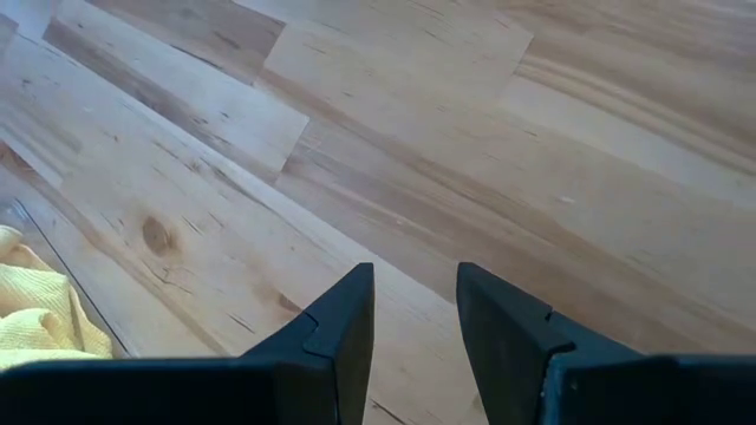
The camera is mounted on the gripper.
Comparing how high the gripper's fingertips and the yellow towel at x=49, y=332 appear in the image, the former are higher.
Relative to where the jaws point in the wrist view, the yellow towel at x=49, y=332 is 8 cm down.
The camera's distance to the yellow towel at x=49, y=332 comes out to 21 cm.
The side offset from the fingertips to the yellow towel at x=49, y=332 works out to 19 cm left.
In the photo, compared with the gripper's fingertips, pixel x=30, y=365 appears lower.
